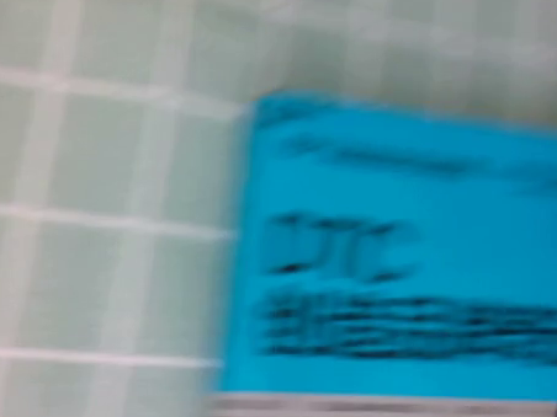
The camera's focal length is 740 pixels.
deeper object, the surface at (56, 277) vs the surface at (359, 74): the surface at (359, 74)
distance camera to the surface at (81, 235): 11 inches
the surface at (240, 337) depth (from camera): 11 inches
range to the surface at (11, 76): 11 inches
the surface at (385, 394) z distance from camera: 11 inches
